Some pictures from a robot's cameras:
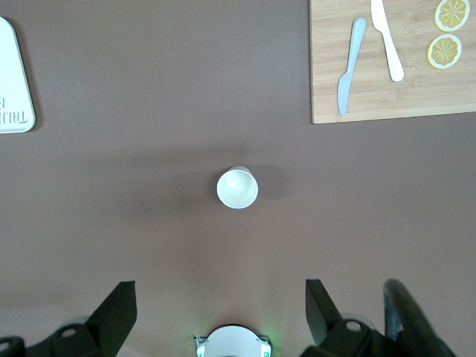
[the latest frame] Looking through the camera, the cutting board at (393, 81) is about 55 cm away.
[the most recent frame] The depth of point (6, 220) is 66 cm.
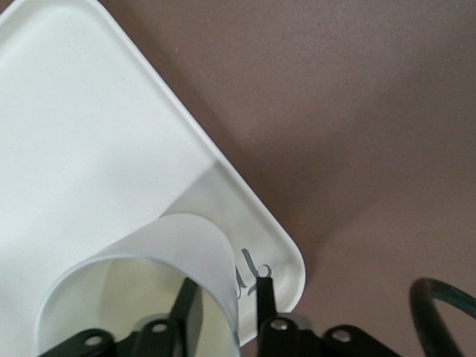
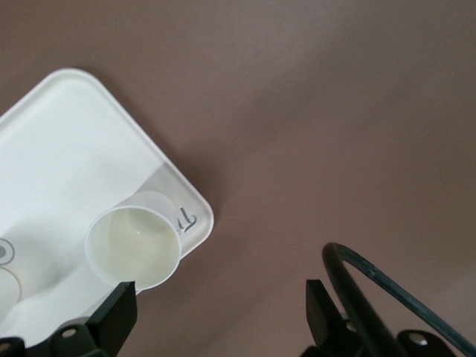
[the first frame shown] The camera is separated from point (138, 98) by 58 cm.
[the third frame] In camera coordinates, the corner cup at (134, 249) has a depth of 28 cm.
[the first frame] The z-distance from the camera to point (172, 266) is 68 cm.
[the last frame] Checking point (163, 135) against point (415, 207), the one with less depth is point (163, 135).
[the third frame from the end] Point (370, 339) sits 10 cm from the camera.
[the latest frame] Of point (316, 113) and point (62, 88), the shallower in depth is point (62, 88).
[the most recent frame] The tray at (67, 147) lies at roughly 28 cm from the camera.
